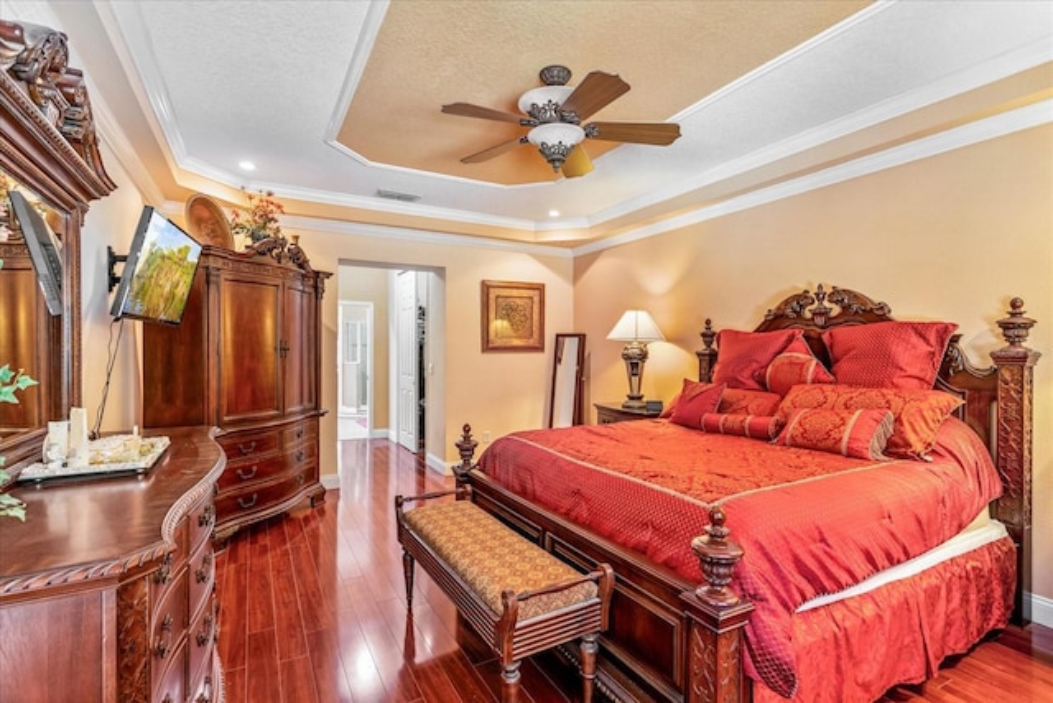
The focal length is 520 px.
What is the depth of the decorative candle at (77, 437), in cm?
165.3
